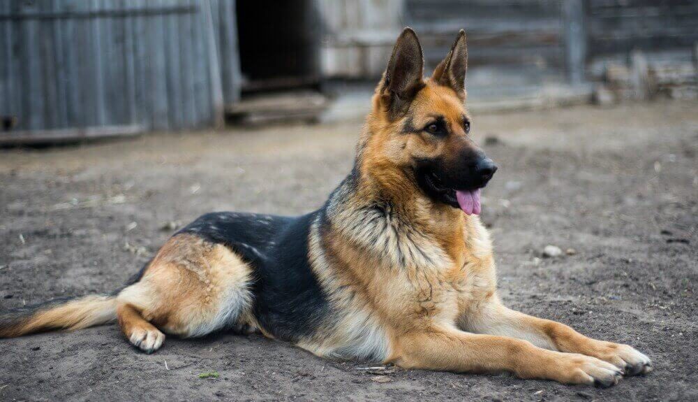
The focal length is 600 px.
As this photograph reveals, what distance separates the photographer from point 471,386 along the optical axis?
10.5ft

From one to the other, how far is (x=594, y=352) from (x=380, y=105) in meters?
1.89

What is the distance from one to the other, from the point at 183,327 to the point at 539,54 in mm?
11881

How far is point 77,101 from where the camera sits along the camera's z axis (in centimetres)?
1088

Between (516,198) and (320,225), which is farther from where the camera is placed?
(516,198)

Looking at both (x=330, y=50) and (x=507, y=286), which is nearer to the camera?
(x=507, y=286)

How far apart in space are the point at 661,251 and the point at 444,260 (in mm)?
2652

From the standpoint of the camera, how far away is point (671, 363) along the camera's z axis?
3.26 meters

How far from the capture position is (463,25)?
42.8 feet

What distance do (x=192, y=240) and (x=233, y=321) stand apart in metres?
0.61

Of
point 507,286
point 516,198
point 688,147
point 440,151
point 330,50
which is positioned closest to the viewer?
point 440,151

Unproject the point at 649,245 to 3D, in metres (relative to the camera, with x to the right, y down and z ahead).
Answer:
(2.65, 0.39, 5.32)

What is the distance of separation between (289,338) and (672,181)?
5670mm

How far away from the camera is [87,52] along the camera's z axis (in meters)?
10.8

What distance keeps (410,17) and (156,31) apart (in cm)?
515

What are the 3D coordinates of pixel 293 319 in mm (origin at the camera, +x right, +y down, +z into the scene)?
(-352, 747, 3832)

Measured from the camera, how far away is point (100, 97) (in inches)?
433

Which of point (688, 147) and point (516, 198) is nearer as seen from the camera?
point (516, 198)

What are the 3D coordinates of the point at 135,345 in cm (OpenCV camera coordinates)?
(-131, 88, 370)

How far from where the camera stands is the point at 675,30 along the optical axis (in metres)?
14.2

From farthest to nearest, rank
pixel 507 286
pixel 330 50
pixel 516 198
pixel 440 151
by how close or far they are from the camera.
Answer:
pixel 330 50, pixel 516 198, pixel 507 286, pixel 440 151

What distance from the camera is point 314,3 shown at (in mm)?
12109

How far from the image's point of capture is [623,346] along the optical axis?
325 centimetres
